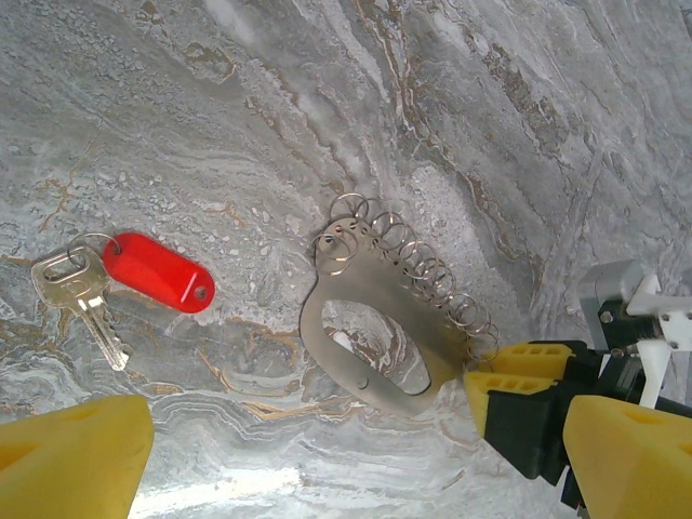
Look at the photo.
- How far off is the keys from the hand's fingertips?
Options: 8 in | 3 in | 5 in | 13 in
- 5 in
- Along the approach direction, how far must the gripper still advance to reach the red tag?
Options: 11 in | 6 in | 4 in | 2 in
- 4 in
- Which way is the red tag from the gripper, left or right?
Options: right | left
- left
